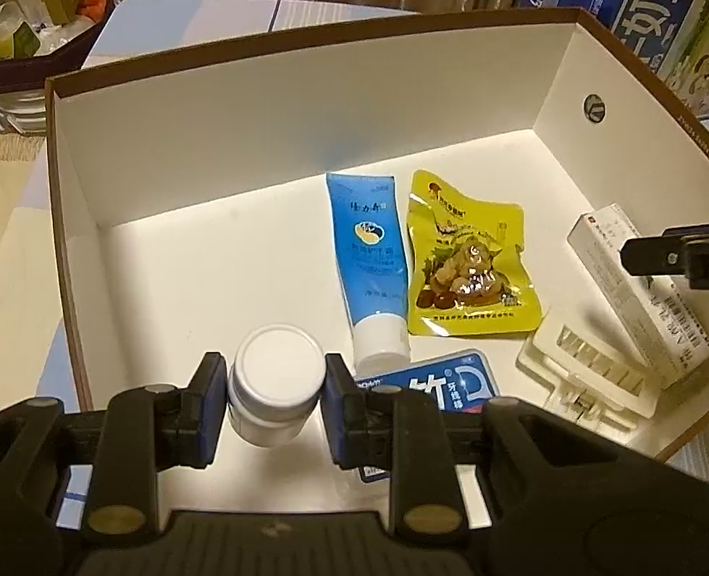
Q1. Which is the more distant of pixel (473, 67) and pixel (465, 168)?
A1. Probably pixel (465, 168).

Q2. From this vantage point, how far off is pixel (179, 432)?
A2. It's 9.9 centimeters away.

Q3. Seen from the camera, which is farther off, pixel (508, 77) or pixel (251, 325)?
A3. I'd go with pixel (508, 77).

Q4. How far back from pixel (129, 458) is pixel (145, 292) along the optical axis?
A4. By about 21.4 centimeters.

